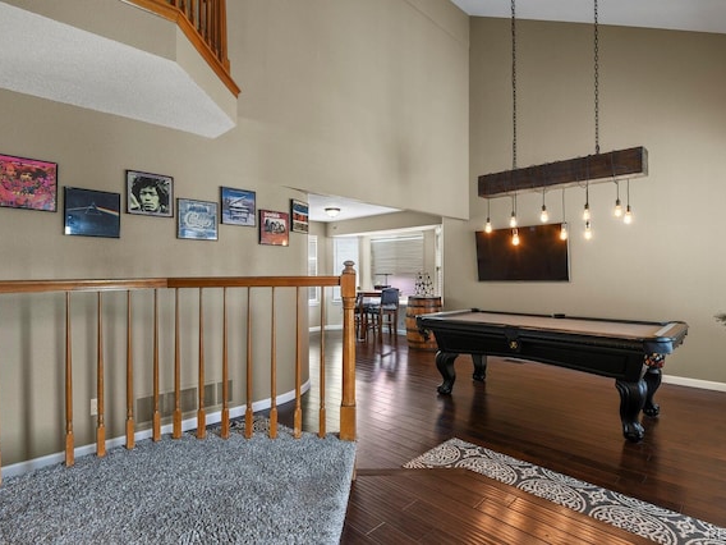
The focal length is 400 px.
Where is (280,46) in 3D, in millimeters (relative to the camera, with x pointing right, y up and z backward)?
(-797, 2201, -3956)

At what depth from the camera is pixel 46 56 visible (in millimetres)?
2138

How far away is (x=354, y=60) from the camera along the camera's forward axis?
15.5 ft

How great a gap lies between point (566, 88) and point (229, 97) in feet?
14.9

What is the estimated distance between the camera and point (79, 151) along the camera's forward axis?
278 cm

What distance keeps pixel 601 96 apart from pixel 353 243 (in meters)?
5.34

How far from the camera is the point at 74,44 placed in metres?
2.04

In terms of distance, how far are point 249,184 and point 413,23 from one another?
12.0 ft

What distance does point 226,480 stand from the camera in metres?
1.96

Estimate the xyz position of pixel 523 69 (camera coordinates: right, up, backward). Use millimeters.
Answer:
(2342, 2945, -5731)

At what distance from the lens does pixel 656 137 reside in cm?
456

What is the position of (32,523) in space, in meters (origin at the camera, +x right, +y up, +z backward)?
(-1.29, -0.99, -1.64)

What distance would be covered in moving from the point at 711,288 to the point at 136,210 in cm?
566

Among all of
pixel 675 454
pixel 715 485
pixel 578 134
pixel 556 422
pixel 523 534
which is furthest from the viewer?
pixel 578 134

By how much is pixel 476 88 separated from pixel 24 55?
19.0ft

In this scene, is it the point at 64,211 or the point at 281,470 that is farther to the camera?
the point at 64,211

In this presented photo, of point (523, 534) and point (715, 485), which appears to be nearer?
point (523, 534)

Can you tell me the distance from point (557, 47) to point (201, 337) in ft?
19.2

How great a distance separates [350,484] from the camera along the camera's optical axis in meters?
2.26

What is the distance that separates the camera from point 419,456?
2756 mm

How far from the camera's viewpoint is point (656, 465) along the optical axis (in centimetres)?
254

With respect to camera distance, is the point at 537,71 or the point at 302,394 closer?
the point at 302,394

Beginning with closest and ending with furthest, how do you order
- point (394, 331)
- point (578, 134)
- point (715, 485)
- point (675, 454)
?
point (715, 485)
point (675, 454)
point (578, 134)
point (394, 331)
